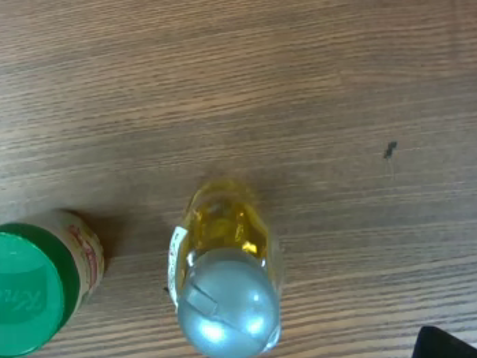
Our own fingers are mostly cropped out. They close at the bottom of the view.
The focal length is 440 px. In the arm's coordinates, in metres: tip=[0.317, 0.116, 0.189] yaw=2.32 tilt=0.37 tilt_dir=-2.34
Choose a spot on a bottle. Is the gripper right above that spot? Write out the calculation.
Bottle: at (224, 254)
Going straight down, the gripper lands at: (200, 295)
Offset right in the image ~ 0.007 m
Offset up in the image ~ 0.011 m
Image right, in the arm's axes = (cos(yaw), sin(yaw)) = (cos(2.32), sin(2.32)) = (-0.681, 0.732)
Image up, in the arm's axes = (-sin(yaw), cos(yaw)) = (-0.732, -0.681)
Move = offset right * image right + offset up * image up = 0.007 * (-0.681, 0.732) + 0.011 * (-0.732, -0.681) = (-0.013, -0.002) m
Goal = tip + move = (0.317, 0.116) + (-0.013, -0.002) = (0.304, 0.114) m
Distance to move = sqrt((-0.013)**2 + (-0.002)**2) = 0.013 m
Lined up (within 0.02 m)? 0.013 < 0.02, so yes
